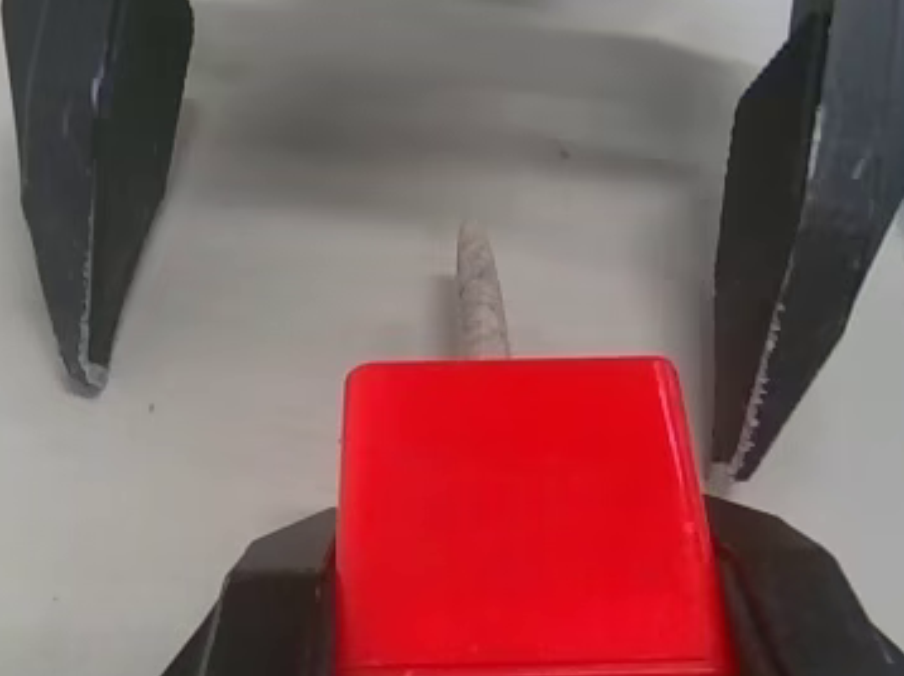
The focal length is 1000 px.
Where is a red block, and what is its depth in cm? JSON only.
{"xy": [526, 563], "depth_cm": 7.6}
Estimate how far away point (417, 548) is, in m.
0.077
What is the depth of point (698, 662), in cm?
7.1
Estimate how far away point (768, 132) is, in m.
0.115
